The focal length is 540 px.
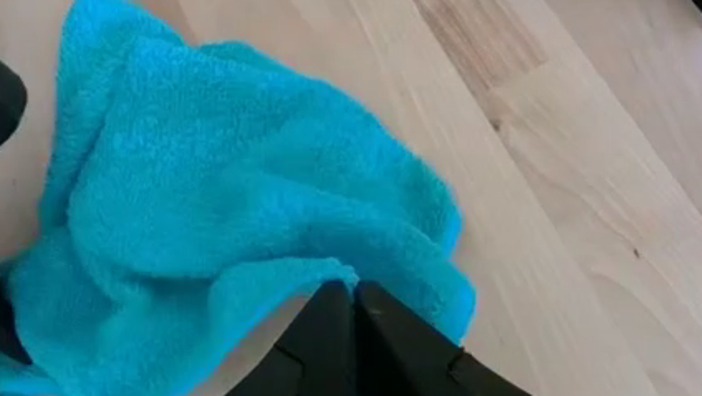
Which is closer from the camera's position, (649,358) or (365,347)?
(365,347)

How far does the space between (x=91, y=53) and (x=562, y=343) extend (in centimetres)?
23.1

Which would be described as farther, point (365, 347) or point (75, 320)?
point (75, 320)

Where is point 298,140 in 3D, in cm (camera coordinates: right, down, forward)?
(-2.1, -2.3, 21.5)

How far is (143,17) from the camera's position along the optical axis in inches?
9.66

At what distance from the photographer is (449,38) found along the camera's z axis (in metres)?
0.24

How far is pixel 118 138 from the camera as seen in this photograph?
21.7cm

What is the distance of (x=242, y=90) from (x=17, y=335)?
137 millimetres

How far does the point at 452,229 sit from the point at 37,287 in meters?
0.17

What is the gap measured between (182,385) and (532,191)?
0.15 metres

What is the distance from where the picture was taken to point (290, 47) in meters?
0.25

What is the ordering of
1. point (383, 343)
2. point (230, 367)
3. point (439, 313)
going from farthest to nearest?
point (230, 367)
point (439, 313)
point (383, 343)

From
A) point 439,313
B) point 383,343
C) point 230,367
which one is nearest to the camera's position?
point 383,343

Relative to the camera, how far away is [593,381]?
0.20 metres

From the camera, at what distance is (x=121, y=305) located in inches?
8.02

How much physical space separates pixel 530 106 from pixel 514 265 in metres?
0.07

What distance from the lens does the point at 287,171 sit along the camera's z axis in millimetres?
211

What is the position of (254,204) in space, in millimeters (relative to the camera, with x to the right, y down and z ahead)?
(-37, 3, 202)

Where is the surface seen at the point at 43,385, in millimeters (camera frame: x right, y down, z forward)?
(-128, 78, 208)

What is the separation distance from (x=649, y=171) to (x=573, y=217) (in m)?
0.03

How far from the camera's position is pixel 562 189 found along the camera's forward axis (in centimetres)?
21.6

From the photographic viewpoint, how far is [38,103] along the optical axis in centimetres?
25.3
